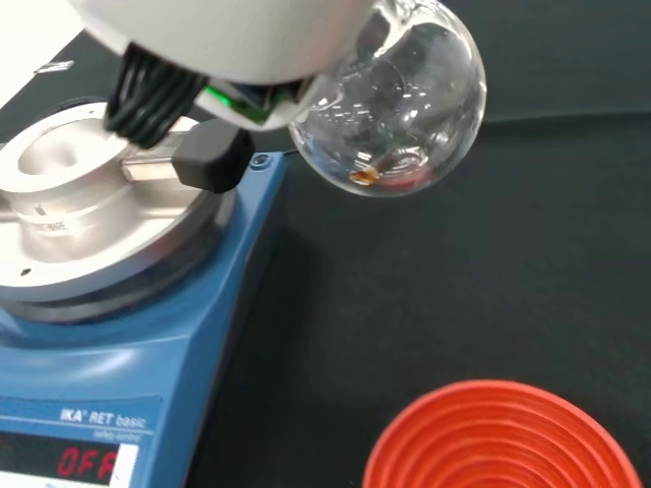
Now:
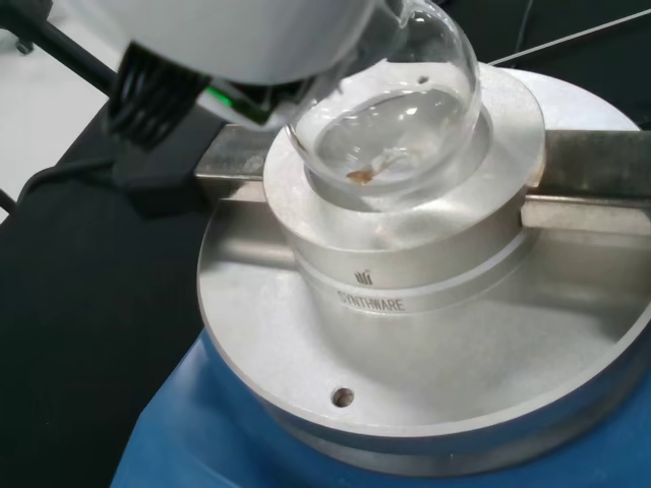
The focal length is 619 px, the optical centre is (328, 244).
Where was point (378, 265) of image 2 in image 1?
[44, 200]
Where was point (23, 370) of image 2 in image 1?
out of view
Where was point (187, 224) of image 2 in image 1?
out of view
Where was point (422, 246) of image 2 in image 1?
[61, 186]
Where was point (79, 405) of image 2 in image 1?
out of view
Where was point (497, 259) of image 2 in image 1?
[112, 197]
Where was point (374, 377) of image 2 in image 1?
[46, 260]
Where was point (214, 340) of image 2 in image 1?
out of view
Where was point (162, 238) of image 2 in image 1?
out of view
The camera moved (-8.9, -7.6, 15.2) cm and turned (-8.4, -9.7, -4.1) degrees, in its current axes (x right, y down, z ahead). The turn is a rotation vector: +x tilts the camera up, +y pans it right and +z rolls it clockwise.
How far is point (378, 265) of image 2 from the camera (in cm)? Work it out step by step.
Same point in image 1: (44, 200)
Lens distortion: small
Without the rotation = (44, 200) rotated by (8.4, 9.7, 4.1) degrees = (165, 96)
Shift in x = 165 - 378 = -213 px
Pixels from centre = 165 - 328 = -163 px
Depth = (focal length · move right - pixels from centre · move ahead) / shift = (619 · (-8.9) - (-163) · 15.2) / (-213) = (-5509.1 - (-2477.6)) / (-213) = -3031.5 / (-213) = 14.2 cm
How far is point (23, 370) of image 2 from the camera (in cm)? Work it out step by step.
Same point in image 1: out of view, so can't triangulate
Depth ≈ 29.9 cm
